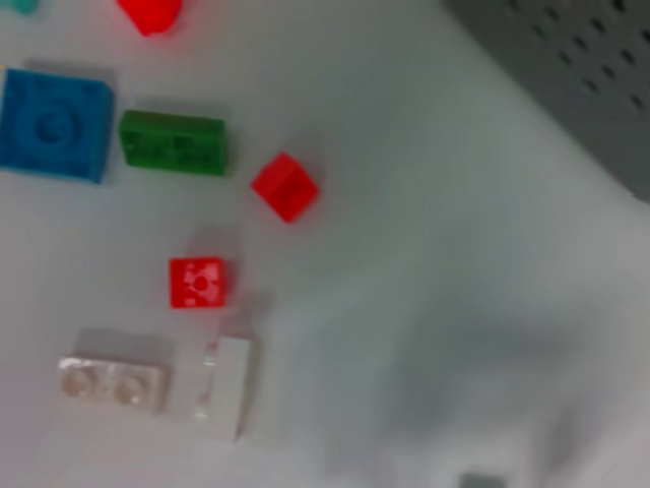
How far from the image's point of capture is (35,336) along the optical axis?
0.198 m

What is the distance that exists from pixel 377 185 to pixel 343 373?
0.207 ft

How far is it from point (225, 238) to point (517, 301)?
98 mm

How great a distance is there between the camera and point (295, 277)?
0.664ft

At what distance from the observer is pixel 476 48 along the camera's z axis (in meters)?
0.211

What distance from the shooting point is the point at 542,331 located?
203mm

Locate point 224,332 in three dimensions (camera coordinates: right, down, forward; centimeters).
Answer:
(-3.5, 2.8, 20.0)

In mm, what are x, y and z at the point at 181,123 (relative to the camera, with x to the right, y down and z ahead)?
(-48, -39, 196)

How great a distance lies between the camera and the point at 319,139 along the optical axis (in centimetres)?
20.7

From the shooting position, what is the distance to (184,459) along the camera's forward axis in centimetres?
19.5

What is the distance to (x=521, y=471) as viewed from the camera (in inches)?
7.78

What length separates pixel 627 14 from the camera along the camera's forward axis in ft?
0.459

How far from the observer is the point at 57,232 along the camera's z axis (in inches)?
7.94

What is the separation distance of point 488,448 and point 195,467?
9.3 cm

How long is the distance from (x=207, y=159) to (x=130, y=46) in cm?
4.9

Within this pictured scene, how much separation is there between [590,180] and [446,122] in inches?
2.03

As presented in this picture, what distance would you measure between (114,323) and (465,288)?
115 mm

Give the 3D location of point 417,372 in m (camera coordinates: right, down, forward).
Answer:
(0.028, 0.041, 0.200)
